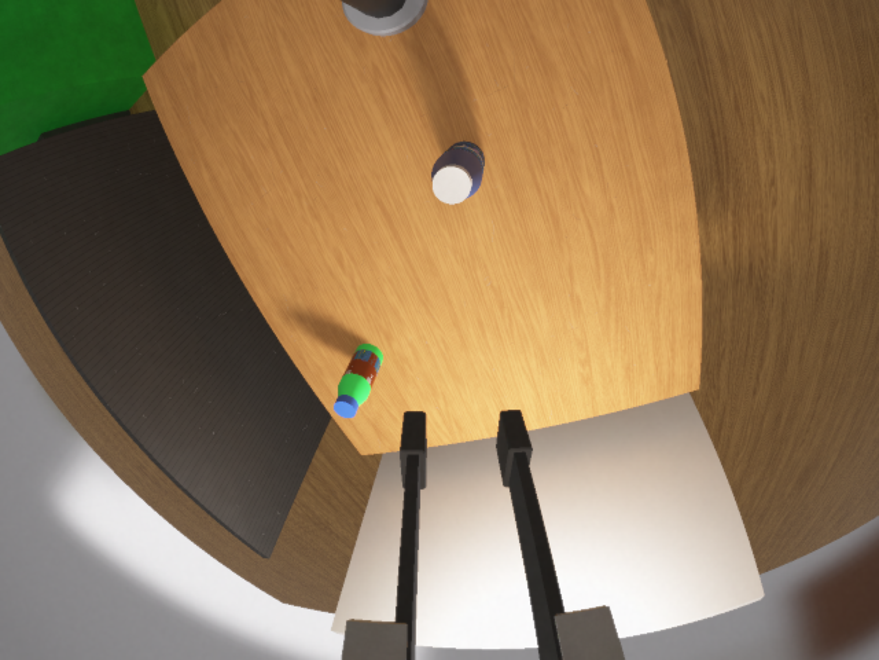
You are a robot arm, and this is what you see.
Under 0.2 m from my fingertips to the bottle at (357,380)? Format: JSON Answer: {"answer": false}
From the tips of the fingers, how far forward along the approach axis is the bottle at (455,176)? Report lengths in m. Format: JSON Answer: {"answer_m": 0.185}
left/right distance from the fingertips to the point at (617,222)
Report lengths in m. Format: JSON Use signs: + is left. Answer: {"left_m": -0.204}
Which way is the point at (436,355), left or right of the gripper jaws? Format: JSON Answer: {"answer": "left"}
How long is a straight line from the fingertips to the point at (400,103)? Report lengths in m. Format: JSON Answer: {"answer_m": 0.366}
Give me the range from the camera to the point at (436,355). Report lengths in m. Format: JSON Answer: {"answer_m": 0.550}
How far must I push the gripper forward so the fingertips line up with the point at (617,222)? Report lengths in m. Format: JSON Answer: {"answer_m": 0.305}
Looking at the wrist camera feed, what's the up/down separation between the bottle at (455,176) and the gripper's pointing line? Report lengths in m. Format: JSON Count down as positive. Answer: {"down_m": -0.085}
